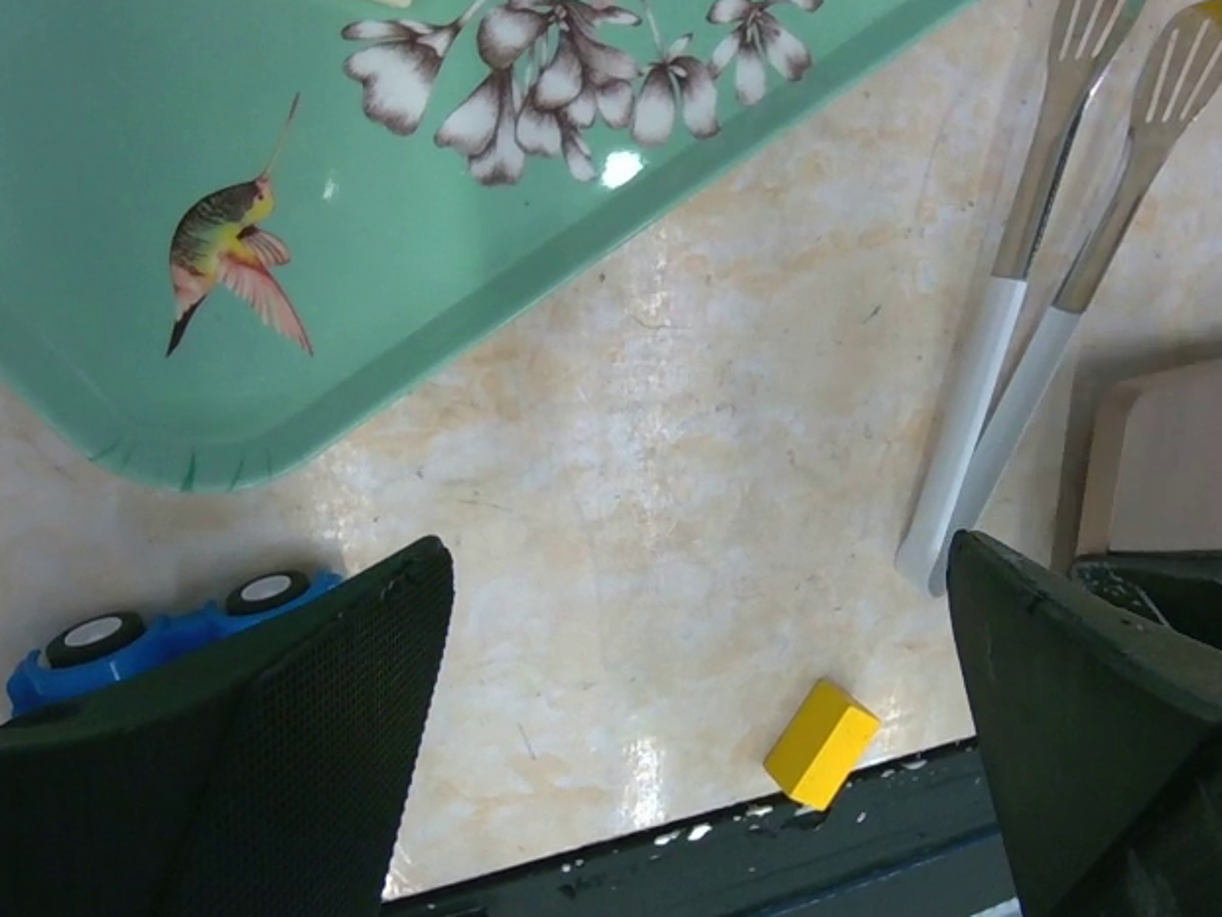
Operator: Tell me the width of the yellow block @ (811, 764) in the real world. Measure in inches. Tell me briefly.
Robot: Side to side, the width of the yellow block @ (811, 764) is about 1.4 inches.
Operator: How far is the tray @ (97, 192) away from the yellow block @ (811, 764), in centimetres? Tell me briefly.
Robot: The 3D distance between the tray @ (97, 192) and the yellow block @ (811, 764) comes to 33.9 centimetres.
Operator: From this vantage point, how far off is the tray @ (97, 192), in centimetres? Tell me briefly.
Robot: Along the camera's viewing axis, the tray @ (97, 192) is 23.3 centimetres out.
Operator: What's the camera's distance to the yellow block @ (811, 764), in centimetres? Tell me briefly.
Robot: From the viewpoint of this photo, the yellow block @ (811, 764) is 38.2 centimetres away.
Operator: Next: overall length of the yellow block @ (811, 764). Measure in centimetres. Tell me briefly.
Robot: The true length of the yellow block @ (811, 764), not its pixel size, is 5.2 centimetres.
